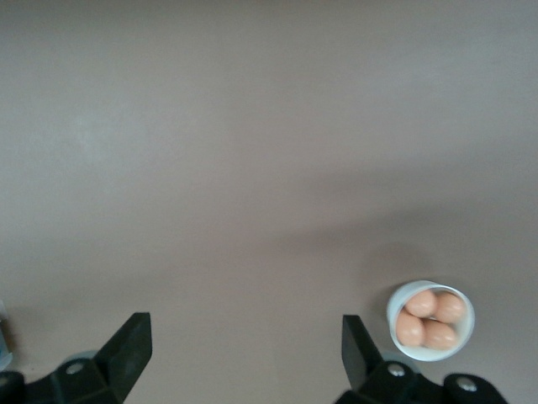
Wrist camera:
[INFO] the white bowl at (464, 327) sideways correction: Right 29.2cm
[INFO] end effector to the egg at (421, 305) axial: 26.9cm
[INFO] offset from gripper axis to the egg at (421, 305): Right 22.1cm, down 11.3cm
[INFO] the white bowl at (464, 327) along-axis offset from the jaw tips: 28.2cm
